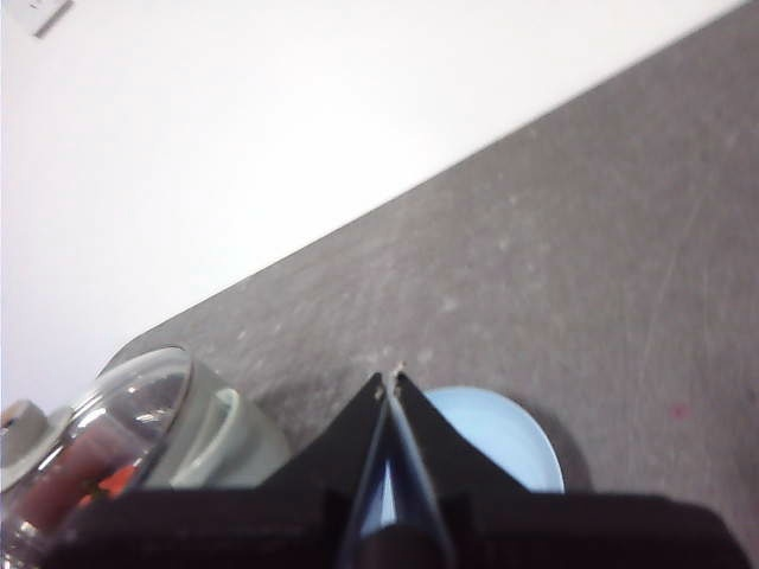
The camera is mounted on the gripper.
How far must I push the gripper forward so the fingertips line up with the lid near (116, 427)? Roughly 28.3 centimeters
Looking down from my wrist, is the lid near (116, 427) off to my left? Yes
